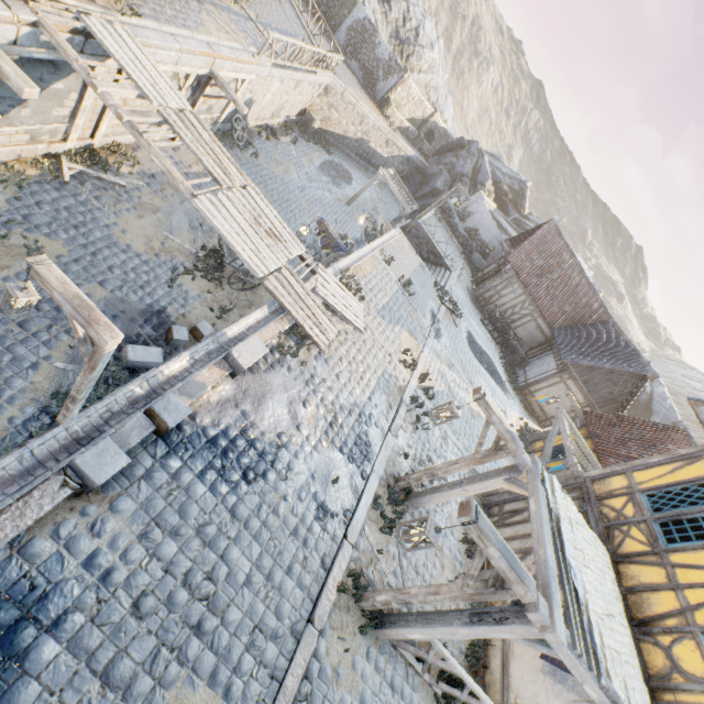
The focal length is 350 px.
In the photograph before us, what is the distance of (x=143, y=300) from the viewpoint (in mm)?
9273

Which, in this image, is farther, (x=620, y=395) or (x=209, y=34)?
(x=620, y=395)

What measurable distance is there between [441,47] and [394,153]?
68.8 ft

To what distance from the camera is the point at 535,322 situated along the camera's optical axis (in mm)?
22406

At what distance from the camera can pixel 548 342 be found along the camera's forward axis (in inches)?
892

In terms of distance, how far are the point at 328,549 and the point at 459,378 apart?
9994 millimetres

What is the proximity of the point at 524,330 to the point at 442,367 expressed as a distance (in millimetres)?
12091

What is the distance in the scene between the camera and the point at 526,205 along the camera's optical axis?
4034cm

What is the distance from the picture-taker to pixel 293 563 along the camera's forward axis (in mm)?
5469

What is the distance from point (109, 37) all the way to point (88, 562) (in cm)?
992

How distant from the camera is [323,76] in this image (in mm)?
20422

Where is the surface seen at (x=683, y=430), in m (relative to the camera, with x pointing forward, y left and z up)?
(14.48, -13.65, -3.24)

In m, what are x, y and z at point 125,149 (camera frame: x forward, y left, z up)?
(11.03, 7.08, 6.36)

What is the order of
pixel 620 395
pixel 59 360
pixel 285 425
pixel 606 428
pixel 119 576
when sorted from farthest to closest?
pixel 620 395, pixel 606 428, pixel 59 360, pixel 285 425, pixel 119 576

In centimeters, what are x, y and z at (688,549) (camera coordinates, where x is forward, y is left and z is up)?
(680, -649, -381)

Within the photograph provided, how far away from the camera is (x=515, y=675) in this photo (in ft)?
22.7

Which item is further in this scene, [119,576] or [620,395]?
[620,395]

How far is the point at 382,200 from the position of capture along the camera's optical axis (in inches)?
1164

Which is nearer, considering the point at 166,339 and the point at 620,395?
the point at 166,339

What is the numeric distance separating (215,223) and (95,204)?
4.89 metres

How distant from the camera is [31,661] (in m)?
3.18

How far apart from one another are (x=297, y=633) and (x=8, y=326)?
771 cm

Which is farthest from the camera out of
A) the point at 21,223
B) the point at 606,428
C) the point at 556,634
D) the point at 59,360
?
the point at 606,428
